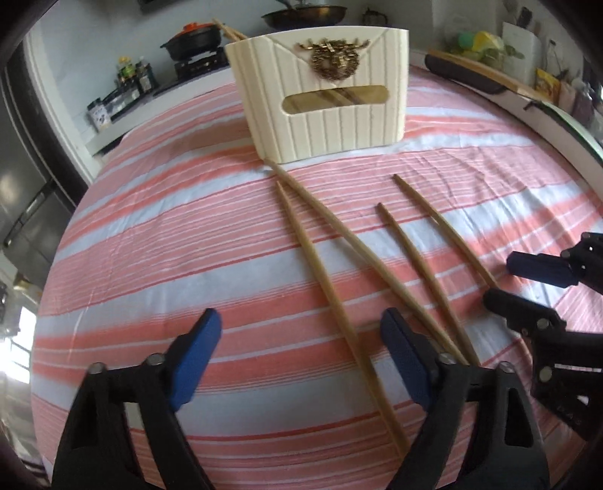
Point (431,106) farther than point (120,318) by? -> 124 mm more distance.
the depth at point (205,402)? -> Roughly 98 mm.
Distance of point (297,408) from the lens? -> Estimated at 94 mm.
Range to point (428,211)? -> I'd estimate 151 mm.
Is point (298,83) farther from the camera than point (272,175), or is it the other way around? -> Point (272,175) is farther.
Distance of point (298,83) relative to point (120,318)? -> I get 229 mm.
